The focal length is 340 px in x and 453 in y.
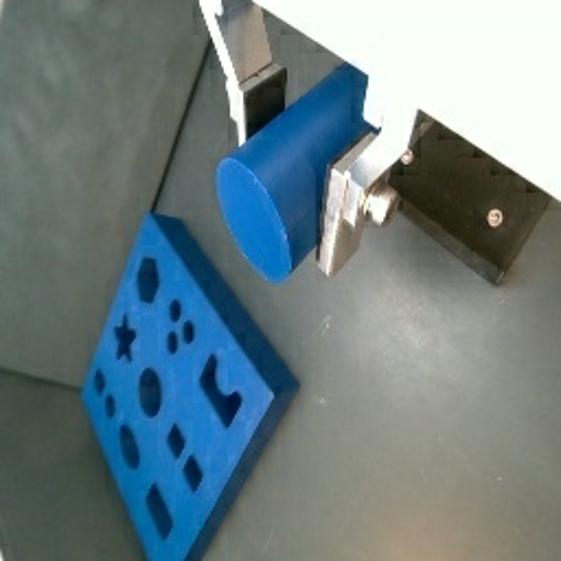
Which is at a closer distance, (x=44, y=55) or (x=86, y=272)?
(x=44, y=55)

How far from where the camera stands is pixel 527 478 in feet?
0.796

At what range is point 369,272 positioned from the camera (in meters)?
0.308

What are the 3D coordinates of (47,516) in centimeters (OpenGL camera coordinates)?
(-27.6, -21.3, -41.4)

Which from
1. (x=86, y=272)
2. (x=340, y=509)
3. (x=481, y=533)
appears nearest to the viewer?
(x=481, y=533)

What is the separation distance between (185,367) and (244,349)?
0.078 meters

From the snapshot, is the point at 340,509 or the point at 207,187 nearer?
the point at 340,509

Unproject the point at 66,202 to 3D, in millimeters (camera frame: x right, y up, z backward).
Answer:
(-270, 79, -443)

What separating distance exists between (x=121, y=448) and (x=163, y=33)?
0.379m

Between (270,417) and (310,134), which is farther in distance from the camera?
(270,417)

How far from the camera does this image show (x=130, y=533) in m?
0.436

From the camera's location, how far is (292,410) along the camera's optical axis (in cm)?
34.7

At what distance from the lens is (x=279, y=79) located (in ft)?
0.455

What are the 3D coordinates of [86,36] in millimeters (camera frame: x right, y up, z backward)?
(-215, 213, -390)

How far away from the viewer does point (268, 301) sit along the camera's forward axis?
0.367 metres

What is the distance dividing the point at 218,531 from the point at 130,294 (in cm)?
23.5

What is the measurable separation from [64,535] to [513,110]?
0.521 m

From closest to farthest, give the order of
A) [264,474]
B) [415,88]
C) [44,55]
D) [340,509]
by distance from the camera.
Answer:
[415,88] < [340,509] < [264,474] < [44,55]

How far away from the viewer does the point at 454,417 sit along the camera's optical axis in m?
0.268

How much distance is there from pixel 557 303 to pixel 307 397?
20.7 cm

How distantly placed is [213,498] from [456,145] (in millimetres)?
322

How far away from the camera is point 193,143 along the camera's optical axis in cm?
43.3

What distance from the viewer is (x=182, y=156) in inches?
17.47
